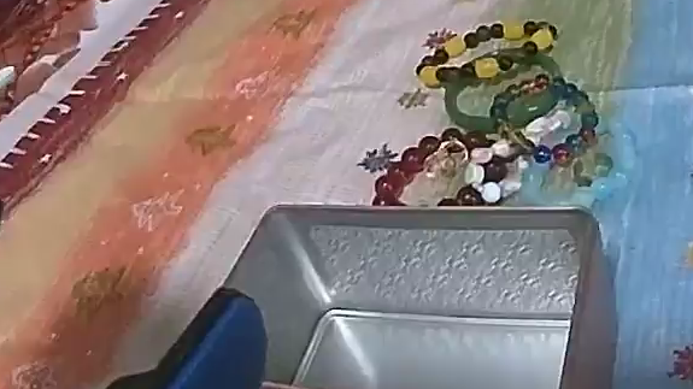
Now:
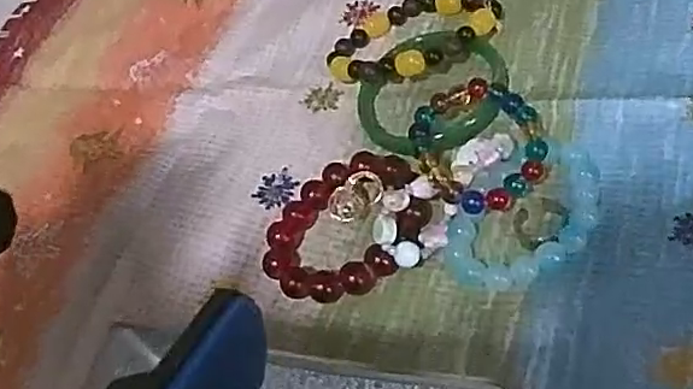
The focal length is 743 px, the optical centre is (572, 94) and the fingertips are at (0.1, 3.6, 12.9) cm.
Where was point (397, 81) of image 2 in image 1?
[474, 84]
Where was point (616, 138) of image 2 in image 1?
[649, 114]
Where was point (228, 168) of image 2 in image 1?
[335, 147]
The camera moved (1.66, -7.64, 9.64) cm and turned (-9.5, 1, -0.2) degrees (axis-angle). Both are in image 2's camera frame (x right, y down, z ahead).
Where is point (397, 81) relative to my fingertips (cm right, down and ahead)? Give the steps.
In image 1: (474, 84)
Lens distortion: small
Corrected for the turn = (474, 84) rotated by (9.5, -1, 0.2) degrees = (459, -41)
Shift in y = -41 - 81 = -122 px
Pixels from centre = -41 - 94 = -135 px
Depth = (focal length · move down - pixels from centre · move ahead) / shift = (743 · (-7.64) - (-135) · 9.64) / (-122) = (-5676.52 - (-1301.4)) / (-122) = -4375.12 / (-122) = 35.9 cm
Right of the camera ≈ -8.7 cm
Down from the camera ≈ -0.6 cm
From the fingertips = (right, down, depth) - fingertips = (-8.7, -0.6, 35.9) - (0.1, 3.6, 12.9) = (-8.8, -4.2, 23.0) cm
If I closed now, would that point be between the fingertips? no
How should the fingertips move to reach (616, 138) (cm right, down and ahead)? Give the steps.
In image 1: (649, 114)
Lens distortion: small
Corrected for the turn = (649, 114) rotated by (9.5, -1, 0.2) degrees = (637, -10)
Shift in y = -10 - 138 = -148 px
Pixels from centre = -10 - 94 = -104 px
Depth = (focal length · move down - pixels from centre · move ahead) / shift = (743 · (-7.64) - (-104) · 9.64) / (-148) = (-5676.52 - (-1002.56)) / (-148) = -4673.96 / (-148) = 31.6 cm
Right of the camera = (x - centre x) · depth / focal length = (616 - 572) · 31.6 / 743 = 1.9 cm
Down from the camera = (y - centre y) · depth / focal length = (138 - 94) · 31.6 / 743 = 1.9 cm
From the fingertips = (right, down, depth) - fingertips = (1.9, 1.9, 31.6) - (0.1, 3.6, 12.9) = (1.8, -1.7, 18.7) cm
If I closed now, would that point be between the fingertips? no
